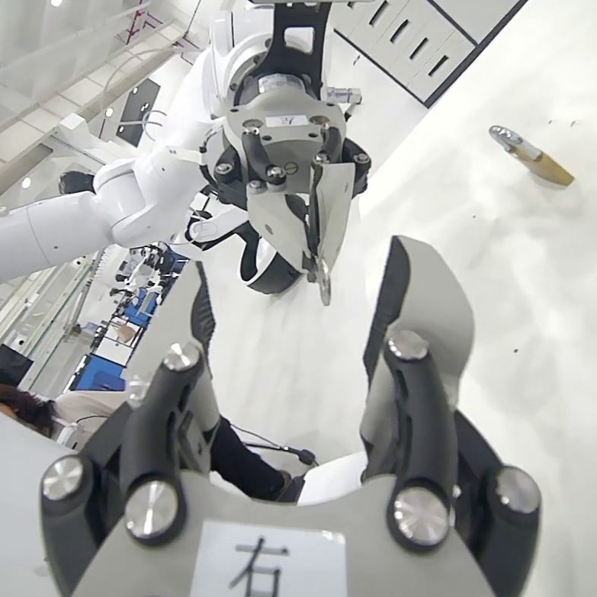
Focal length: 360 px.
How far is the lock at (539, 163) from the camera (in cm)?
25.6
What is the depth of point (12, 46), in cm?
394.6
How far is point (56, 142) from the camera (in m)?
5.024
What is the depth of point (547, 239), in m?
0.249
